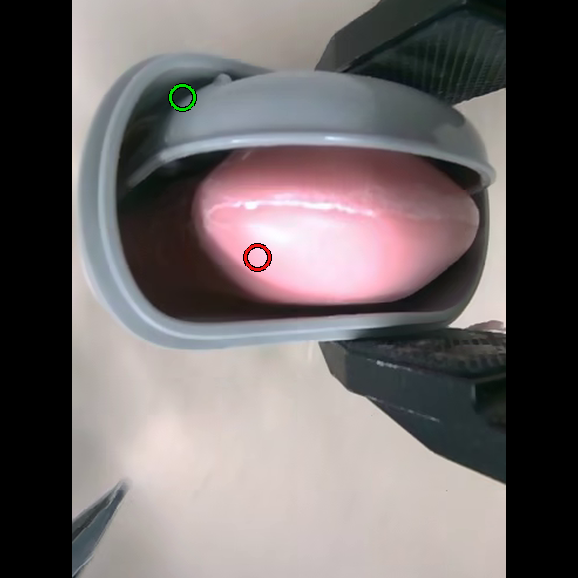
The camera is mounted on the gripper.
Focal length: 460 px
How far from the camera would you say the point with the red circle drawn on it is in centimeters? Approximately 6.5 centimeters
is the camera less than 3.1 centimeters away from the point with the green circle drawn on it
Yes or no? No
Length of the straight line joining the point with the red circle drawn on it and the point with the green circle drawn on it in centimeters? Approximately 2.9 centimeters
